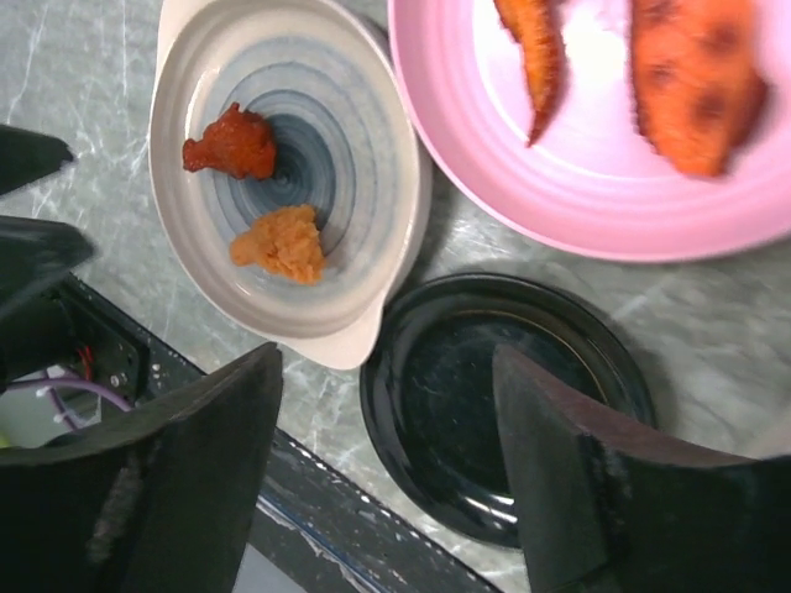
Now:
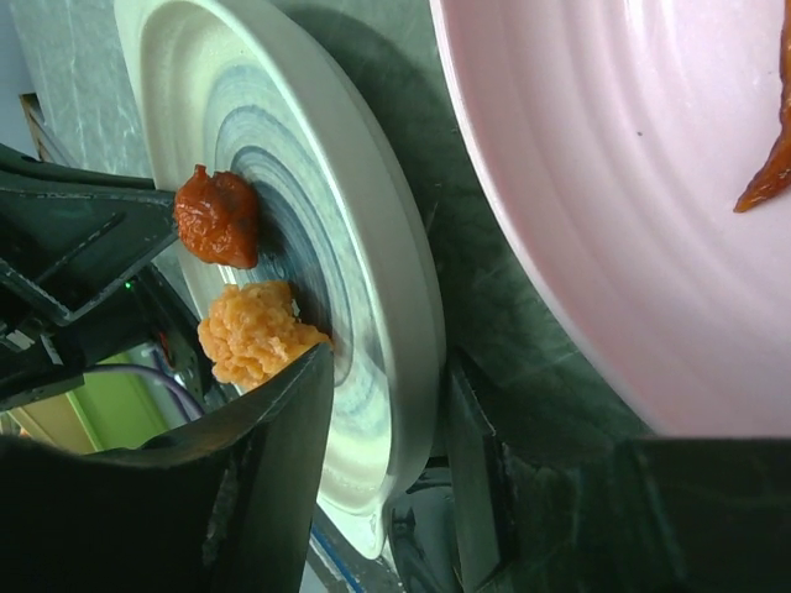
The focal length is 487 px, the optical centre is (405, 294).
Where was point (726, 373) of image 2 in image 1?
[554, 177]
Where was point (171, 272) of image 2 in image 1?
[110, 281]
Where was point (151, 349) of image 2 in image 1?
[67, 370]
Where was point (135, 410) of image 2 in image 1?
hidden
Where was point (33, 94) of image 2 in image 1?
out of view
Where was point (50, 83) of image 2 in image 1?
out of view
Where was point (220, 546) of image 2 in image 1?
on the gripper
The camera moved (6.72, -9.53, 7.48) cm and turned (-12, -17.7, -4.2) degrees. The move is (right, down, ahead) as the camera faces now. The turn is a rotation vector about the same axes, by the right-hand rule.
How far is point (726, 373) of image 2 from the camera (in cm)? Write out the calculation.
Same point in image 1: (554, 177)
Lens distortion: small
Corrected for the turn = (554, 177) rotated by (12, 17.7, 4.2) degrees = (781, 50)
Disparity in y = 50 − 373 = -323 px
Pixels from centre = 50 − 294 = -244 px
Depth = (focal length × move down − pixels from centre × move ahead) ÷ disparity = (487 × (-9.53) − (-244) × 7.48) ÷ (-323) = (-4641.11 − (-1825.12)) ÷ (-323) = -2815.99 ÷ (-323) = 8.7 cm
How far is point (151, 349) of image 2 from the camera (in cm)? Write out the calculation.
Same point in image 1: (67, 370)
Lens distortion: small
Corrected for the turn = (67, 370) rotated by (12, 17.7, 4.2) degrees = (256, 247)
Disparity in x = 256 − 151 = 105 px
Pixels from centre = 256 − 405 = -149 px
Depth = (focal length × move right − pixels from centre × move ahead) ÷ disparity = (487 × 6.72 − (-149) × 7.48) ÷ 105 = (3272.64 − (-1114.52)) ÷ 105 = 4387.16 ÷ 105 = 41.8 cm
